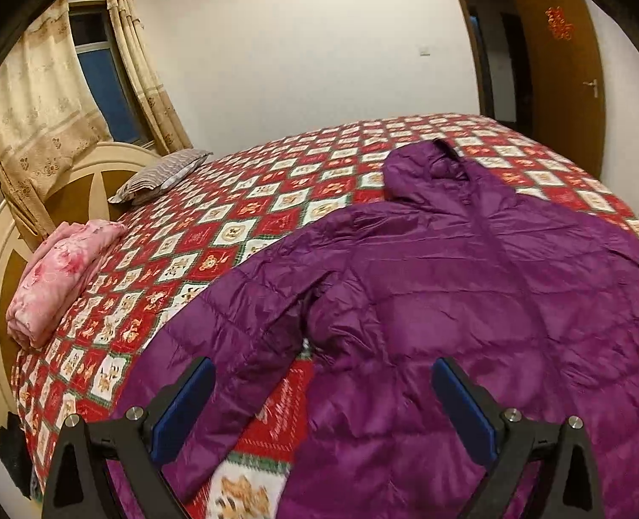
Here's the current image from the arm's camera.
How far does the bed @ <252, 227> lie from the point of view of this shot, in mm?

Around 506 mm

Who's farther from the camera here, the purple jacket @ <468, 295> or the striped pillow @ <163, 180>?

The striped pillow

Give the depth of the spot at pixel <407, 215> relative to the camera. In mm, please.

Around 341 mm

